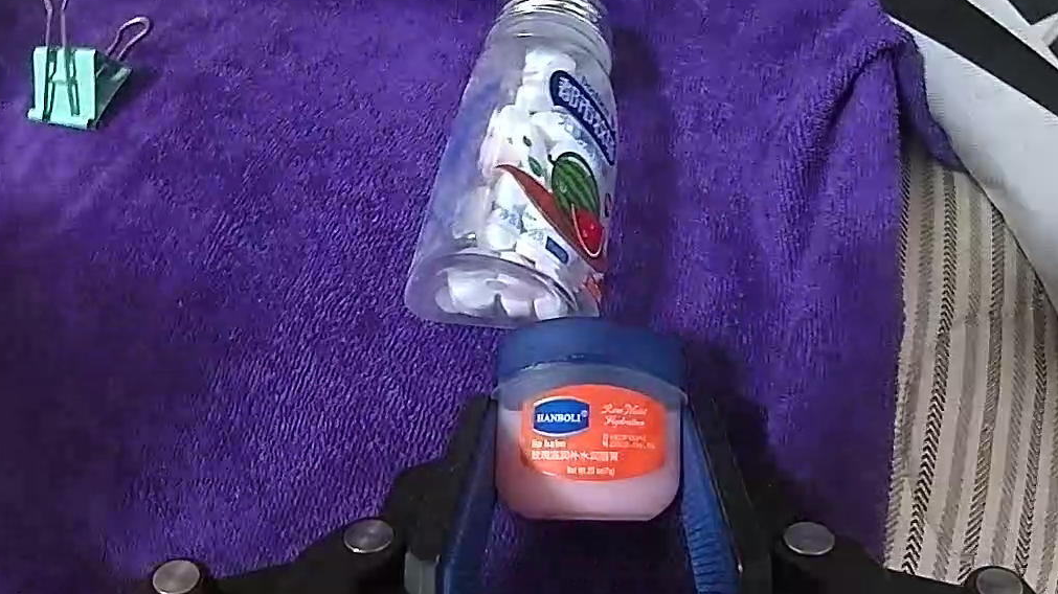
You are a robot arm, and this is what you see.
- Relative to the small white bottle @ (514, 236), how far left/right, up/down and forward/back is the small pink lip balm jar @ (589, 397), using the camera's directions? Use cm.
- 1.3 centimeters right, 2.8 centimeters down and 0.1 centimeters forward
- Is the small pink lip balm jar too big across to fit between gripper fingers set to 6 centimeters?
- no
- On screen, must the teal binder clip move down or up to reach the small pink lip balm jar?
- down
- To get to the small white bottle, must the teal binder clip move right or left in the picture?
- right
